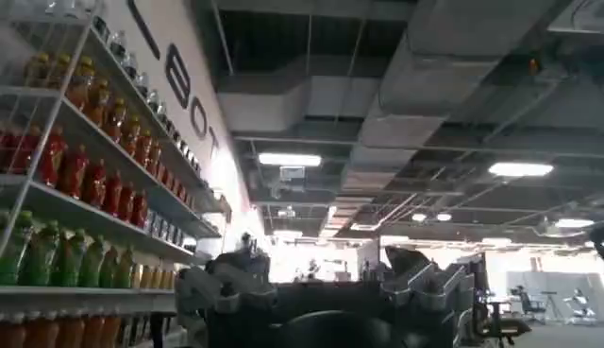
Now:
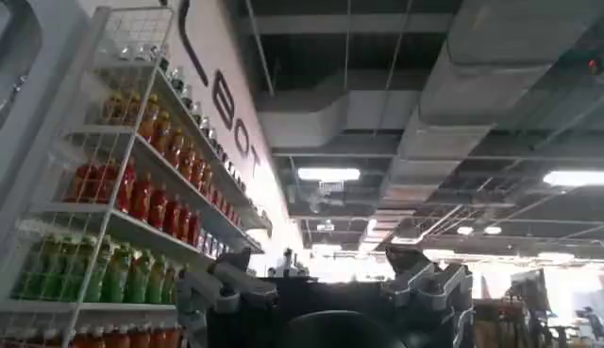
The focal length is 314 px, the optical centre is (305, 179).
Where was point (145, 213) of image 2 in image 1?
[78, 188]
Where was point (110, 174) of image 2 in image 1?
[30, 142]
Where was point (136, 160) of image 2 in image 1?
[65, 129]
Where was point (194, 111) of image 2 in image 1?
[140, 82]
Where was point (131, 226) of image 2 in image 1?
[58, 202]
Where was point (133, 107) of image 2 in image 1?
[61, 69]
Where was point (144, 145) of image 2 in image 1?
[75, 112]
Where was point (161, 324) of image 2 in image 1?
[100, 309]
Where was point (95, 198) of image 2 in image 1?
[10, 167]
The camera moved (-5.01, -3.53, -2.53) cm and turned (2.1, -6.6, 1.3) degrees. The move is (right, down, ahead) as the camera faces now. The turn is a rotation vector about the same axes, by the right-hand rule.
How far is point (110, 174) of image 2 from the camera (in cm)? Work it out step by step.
Match in image 1: (30, 142)
Lens distortion: small
Corrected for the turn = (30, 142) rotated by (-2.1, 6.6, -1.3) degrees = (88, 162)
Shift in x = 88 − 110 = -22 px
Pixels from centre = 88 − 305 = -217 px
Depth = (focal length × move right − pixels from centre × move ahead) ÷ shift = (314 × (-5.01) − (-217) × (-2.53)) ÷ (-22) = (-1573.14 − 549.01) ÷ (-22) = -2122.15 ÷ (-22) = 96.5 cm
